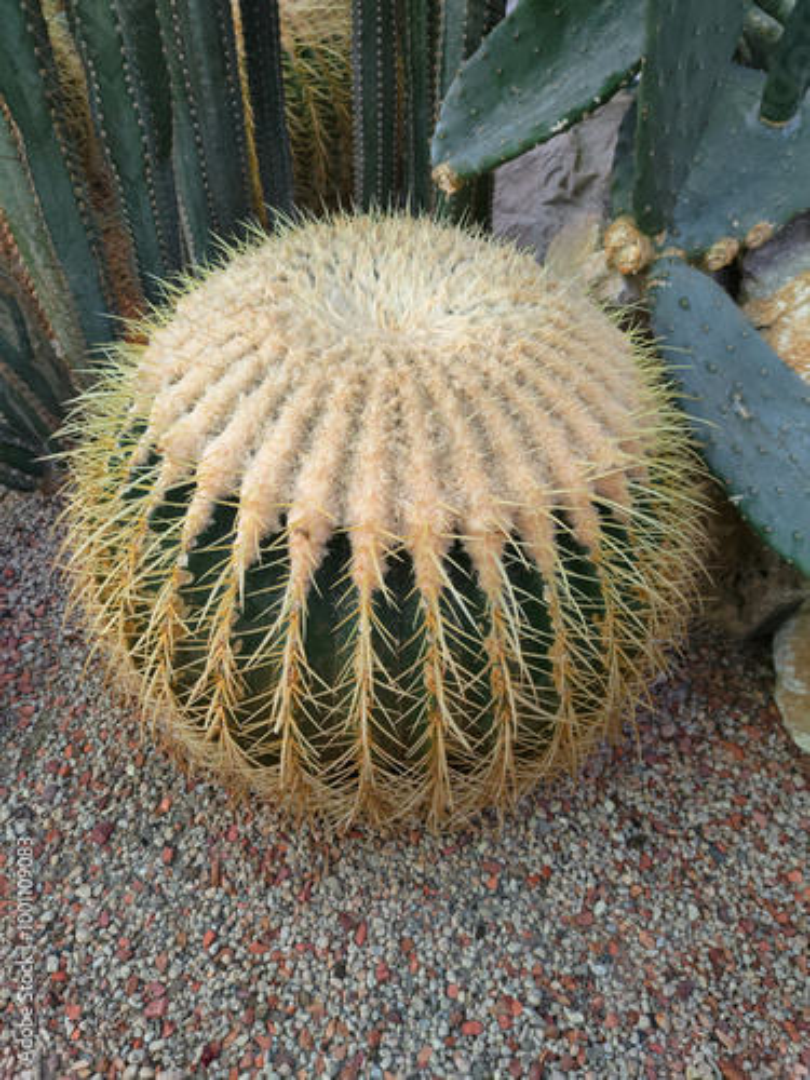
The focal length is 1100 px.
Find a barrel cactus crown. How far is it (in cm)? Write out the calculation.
Location: (383, 521)
Edge pixels: (72, 465), (694, 573)
Apparent span = √((694 - 72)² + (573 - 465)²) = 631 px
Real span ≈ 53.0 cm
Distance from the camera = focal length × real span / apparent span = 1100 × 53.0 / 631 = 92.4 cm
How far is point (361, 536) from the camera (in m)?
0.848
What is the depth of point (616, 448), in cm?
94.7
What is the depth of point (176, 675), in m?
0.954
